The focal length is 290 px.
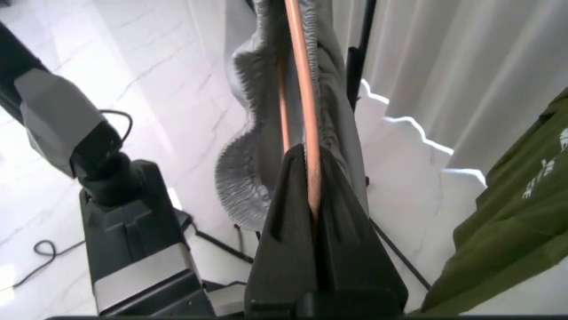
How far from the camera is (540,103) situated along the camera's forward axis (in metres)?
0.951

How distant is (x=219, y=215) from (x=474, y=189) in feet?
3.763

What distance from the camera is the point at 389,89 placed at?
61.72 inches

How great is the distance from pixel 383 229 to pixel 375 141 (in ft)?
1.600

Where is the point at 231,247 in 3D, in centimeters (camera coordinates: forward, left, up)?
(115.3, 21.1, -35.8)

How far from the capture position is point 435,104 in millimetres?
1362

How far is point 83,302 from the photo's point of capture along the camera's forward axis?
1.025m

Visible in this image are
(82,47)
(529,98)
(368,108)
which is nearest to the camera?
(529,98)

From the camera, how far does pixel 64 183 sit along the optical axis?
4.450 ft

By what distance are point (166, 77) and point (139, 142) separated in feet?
1.864

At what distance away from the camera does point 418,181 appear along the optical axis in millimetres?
1319

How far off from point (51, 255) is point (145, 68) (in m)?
1.280

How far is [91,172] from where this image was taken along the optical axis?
1.406 feet

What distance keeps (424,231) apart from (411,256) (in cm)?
13.2

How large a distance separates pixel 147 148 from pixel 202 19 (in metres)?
1.430

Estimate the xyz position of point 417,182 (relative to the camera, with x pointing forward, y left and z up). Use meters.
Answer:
(1.316, -0.622, -0.109)

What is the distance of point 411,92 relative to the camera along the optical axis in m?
1.429

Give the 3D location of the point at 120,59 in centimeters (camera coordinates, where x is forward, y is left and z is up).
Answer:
(200.6, 116.1, 71.0)

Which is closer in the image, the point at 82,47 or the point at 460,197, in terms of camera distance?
the point at 460,197

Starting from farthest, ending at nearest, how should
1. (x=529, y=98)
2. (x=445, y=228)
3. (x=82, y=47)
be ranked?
(x=82, y=47) > (x=445, y=228) > (x=529, y=98)

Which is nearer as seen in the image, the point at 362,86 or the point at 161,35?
the point at 362,86

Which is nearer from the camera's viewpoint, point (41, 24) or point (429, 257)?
point (429, 257)

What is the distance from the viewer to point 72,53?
2.061m
